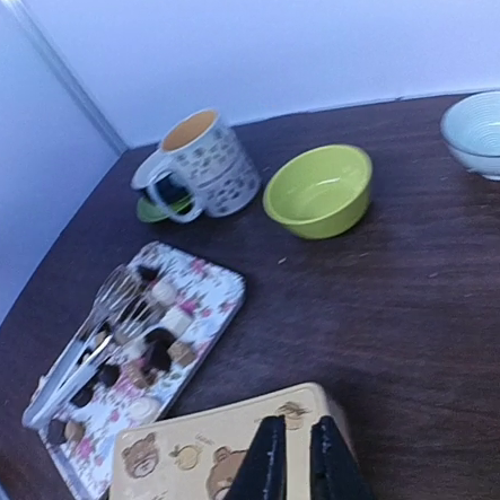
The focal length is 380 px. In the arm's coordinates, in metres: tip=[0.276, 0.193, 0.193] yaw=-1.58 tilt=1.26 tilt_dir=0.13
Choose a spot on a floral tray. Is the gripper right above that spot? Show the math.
Floral tray: at (211, 291)
Where the gripper would land: (409, 491)
Gap right in the image ~ -0.176 m
Gap up in the image ~ 0.224 m
Image right, in the arm's axes = (cos(yaw), sin(yaw)) = (cos(-1.58), sin(-1.58)) = (-0.009, -1.000)
Image up, in the arm's axes = (-sin(yaw), cos(yaw)) = (1.000, -0.009)
Move = gap right * image right + gap up * image up = -0.176 * (-0.009, -1.000) + 0.224 * (1.000, -0.009) = (0.226, 0.174) m
New position = tip + move = (0.276, 0.193) + (0.226, 0.174) = (0.502, 0.367) m
Length of the move = sqrt(0.226**2 + 0.174**2) = 0.285 m
Lined up (within 0.02 m)? 0.285 >= 0.02, so no
